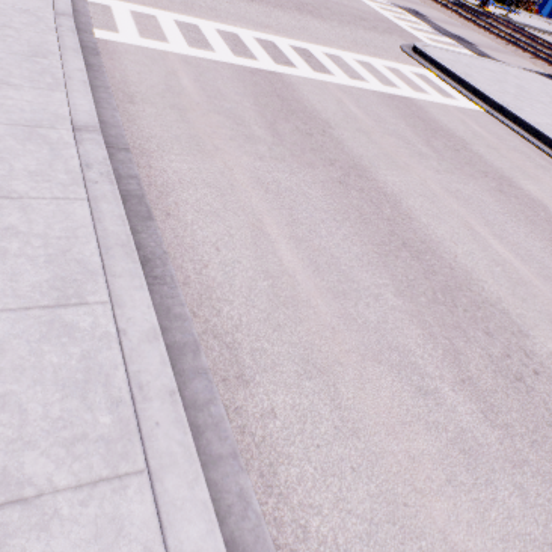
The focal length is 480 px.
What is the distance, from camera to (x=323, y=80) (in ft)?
36.8

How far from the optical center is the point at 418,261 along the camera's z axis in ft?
21.3

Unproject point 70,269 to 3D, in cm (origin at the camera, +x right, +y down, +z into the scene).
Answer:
(-178, -7, 406)

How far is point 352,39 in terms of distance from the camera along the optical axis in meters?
15.5

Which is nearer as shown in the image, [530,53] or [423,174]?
[423,174]

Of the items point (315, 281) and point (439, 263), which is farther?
point (439, 263)

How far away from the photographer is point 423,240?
22.9 feet

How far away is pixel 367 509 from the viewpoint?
12.1 feet

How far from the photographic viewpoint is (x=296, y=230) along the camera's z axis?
612cm

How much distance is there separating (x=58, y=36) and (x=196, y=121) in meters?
2.78

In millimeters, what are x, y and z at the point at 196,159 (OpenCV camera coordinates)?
(-1129, -1662, 6640)

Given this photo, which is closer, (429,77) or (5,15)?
(5,15)

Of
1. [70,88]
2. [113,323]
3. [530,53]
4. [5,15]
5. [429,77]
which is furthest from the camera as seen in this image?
[530,53]

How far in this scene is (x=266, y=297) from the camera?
5.01m

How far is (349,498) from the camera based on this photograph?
3710mm

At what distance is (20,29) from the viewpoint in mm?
7371

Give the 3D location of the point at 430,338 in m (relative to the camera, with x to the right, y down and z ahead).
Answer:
(1.66, 0.66, 5.40)

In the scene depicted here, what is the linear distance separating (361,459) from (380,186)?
4964 millimetres

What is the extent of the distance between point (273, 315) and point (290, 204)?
7.19 ft

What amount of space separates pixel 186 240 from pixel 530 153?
10.1 metres

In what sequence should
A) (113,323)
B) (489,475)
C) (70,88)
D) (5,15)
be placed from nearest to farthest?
(113,323) < (489,475) < (70,88) < (5,15)

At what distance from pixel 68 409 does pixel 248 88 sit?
7706mm

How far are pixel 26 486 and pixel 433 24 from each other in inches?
1053
